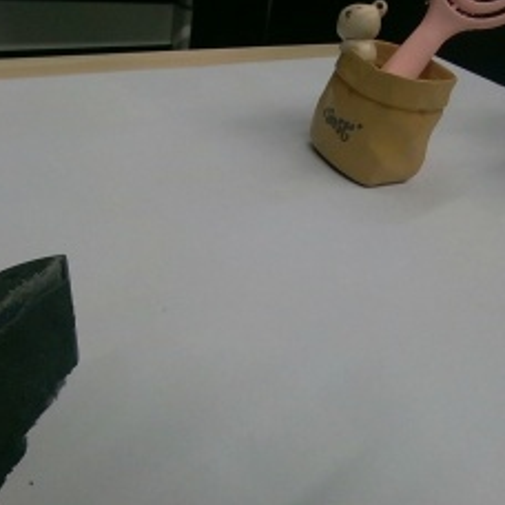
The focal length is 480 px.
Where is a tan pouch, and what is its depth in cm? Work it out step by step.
Position in the image: (377, 111)
Edge pixels: (325, 92), (429, 136)
Size in the image = √((429 - 325)² + (136 - 92)²) = 113 px
Real size ≈ 7.5 cm
Depth = focal length · real size / size in the image = 480 · 7.5 / 113 = 31.9 cm
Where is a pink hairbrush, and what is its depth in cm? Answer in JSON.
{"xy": [479, 3], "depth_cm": 29.1}
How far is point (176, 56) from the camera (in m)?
0.530
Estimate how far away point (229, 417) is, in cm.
17.4
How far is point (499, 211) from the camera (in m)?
0.344
